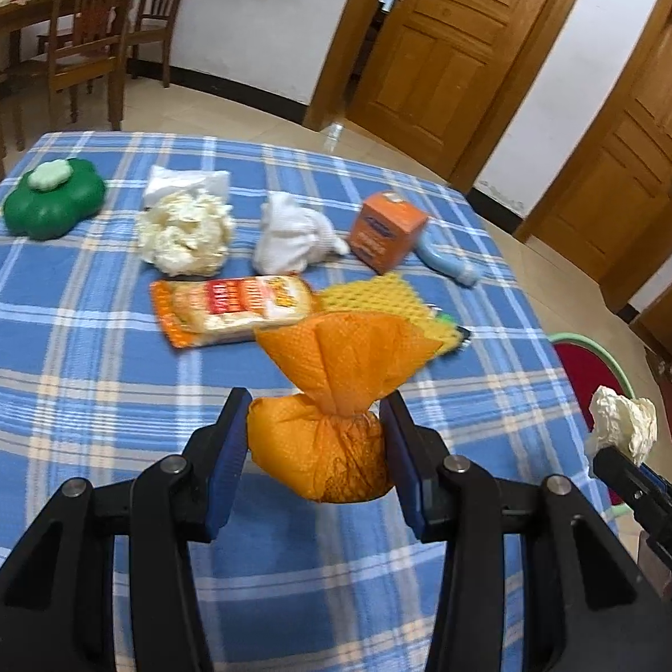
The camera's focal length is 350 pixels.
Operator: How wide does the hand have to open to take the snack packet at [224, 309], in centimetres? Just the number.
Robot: 3.8
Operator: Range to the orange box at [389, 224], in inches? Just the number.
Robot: 10.2
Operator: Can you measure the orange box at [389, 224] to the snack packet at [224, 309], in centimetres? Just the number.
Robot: 13.9
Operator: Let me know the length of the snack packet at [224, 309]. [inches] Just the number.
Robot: 3.9
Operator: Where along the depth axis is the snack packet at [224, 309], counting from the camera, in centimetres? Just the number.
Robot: 19.9
